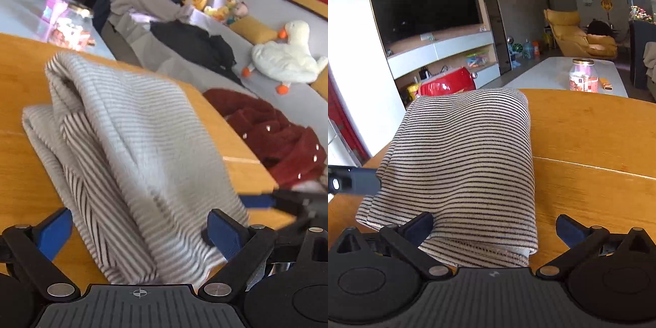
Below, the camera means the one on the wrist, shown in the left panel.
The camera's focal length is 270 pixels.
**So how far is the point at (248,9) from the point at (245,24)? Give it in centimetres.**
29.6 centimetres

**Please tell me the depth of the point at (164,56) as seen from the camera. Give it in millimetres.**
1396 millimetres

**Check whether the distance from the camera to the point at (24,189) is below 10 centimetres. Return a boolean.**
false

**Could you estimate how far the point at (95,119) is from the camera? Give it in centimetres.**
16.3 centimetres

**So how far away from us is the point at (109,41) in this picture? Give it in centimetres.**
206.3 centimetres

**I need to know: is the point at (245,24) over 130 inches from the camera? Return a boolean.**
false

